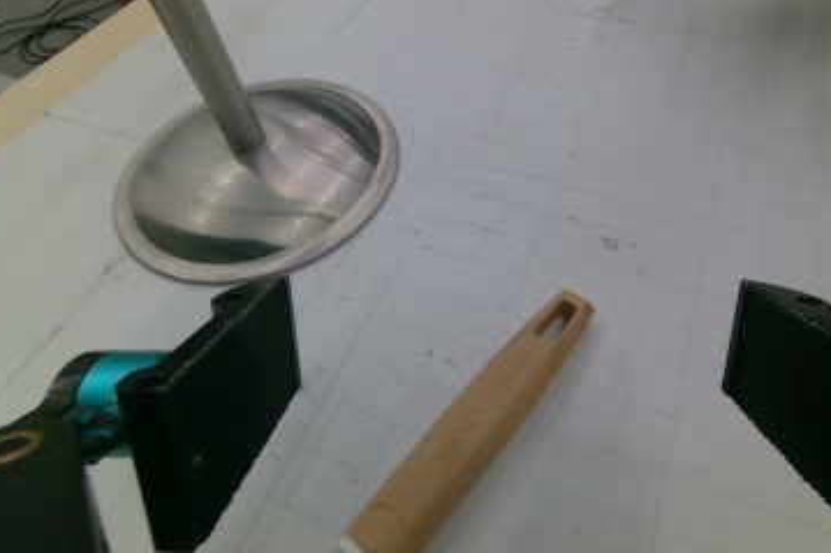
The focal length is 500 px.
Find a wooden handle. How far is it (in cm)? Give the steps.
Position in the image: (415, 500)
Edges: (446, 409), (498, 451)
Apparent size = √((498 - 446)² + (451 - 409)²) = 67 px
Physical size ≈ 2.2 cm
Distance = focal length · physical size / apparent size = 500 · 2.2 / 67 = 16.4 cm
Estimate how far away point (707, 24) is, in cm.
32.3
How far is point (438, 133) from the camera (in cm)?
27.5
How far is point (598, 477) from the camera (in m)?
0.171
